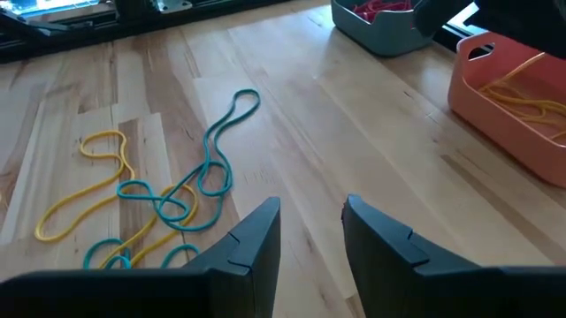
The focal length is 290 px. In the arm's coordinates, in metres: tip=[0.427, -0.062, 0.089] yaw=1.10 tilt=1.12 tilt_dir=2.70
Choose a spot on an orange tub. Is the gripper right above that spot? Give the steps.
Orange tub: at (523, 137)
Spot straight below the gripper: (316, 295)
Error right in the picture ≈ 0.167 m
Error up in the picture ≈ 0.103 m
Picture right, in the arm's axes = (cos(yaw), sin(yaw)) = (cos(1.10), sin(1.10)) = (0.454, 0.891)
Picture up, in the arm's axes = (-sin(yaw), cos(yaw)) = (-0.891, 0.454)
Move = error right · picture right + error up · picture up = 0.167 · (0.454, 0.891) + 0.103 · (-0.891, 0.454) = (-0.016, 0.196) m
Goal = tip + move = (0.427, -0.062) + (-0.016, 0.196) = (0.411, 0.134) m
Length of the move = √((-0.016)² + 0.196²) = 0.197 m
Lined up (within 0.02 m)? 0.197 ≥ 0.02, so no
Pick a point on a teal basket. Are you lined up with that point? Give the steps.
Teal basket: at (390, 36)
Spot straight below the gripper: (316, 295)
Error right in the picture ≈ 0.105 m
Error up in the picture ≈ 0.274 m
Picture right, in the arm's axes = (cos(yaw), sin(yaw)) = (cos(1.10), sin(1.10)) = (0.454, 0.891)
Picture up, in the arm's axes = (-sin(yaw), cos(yaw)) = (-0.891, 0.454)
Move = error right · picture right + error up · picture up = 0.105 · (0.454, 0.891) + 0.274 · (-0.891, 0.454) = (-0.196, 0.218) m
Goal = tip + move = (0.427, -0.062) + (-0.196, 0.218) = (0.231, 0.156) m
Length of the move = √((-0.196)² + 0.218²) = 0.293 m
Lined up (within 0.02 m)? 0.293 ≥ 0.02, so no
